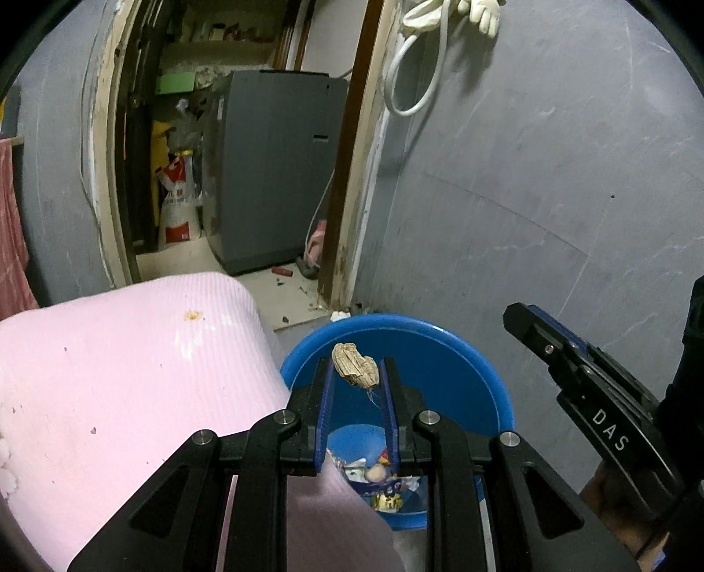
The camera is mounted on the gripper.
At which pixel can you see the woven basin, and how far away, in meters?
I don't see any woven basin in this image.

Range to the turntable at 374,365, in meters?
This photo doesn't show any turntable.

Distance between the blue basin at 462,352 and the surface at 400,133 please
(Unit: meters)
The direct distance between the blue basin at 462,352 and the surface at 400,133 works out to 0.677 m.

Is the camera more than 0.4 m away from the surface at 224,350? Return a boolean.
false

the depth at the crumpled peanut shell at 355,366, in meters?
The range from the camera to the crumpled peanut shell at 355,366 is 0.119 m.

